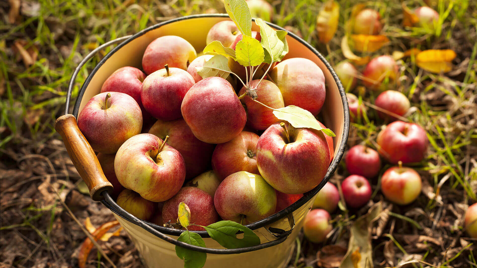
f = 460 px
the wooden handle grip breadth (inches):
0.9
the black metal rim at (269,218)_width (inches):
10.5
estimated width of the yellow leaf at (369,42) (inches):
1.2
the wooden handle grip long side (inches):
3.5
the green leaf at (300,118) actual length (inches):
2.5
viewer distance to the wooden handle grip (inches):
17.6
